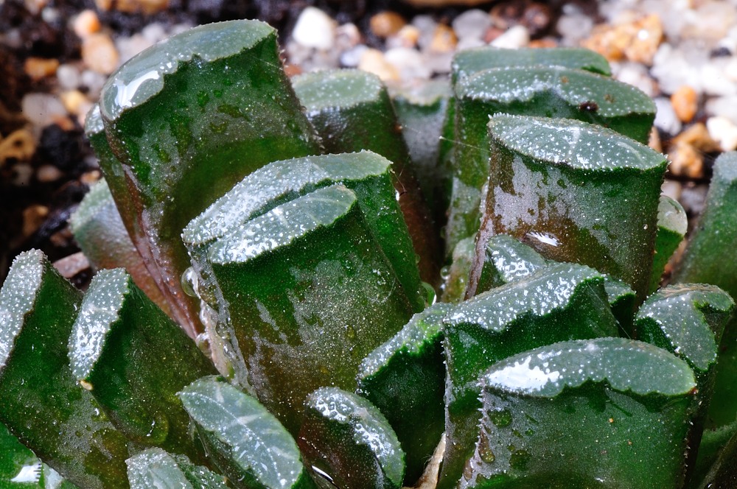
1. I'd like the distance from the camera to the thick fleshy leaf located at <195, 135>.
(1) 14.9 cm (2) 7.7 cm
2
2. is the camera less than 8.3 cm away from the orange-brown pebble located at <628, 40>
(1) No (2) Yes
1
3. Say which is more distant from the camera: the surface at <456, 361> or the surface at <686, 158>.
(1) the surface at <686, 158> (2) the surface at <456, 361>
1
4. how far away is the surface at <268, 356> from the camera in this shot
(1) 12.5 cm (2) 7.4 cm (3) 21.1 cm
2
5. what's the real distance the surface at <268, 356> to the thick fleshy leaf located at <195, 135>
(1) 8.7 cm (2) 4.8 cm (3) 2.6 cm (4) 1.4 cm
4
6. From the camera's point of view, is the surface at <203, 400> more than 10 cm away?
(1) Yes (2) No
2
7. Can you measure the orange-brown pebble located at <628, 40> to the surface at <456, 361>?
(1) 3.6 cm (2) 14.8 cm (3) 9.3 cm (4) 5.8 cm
4
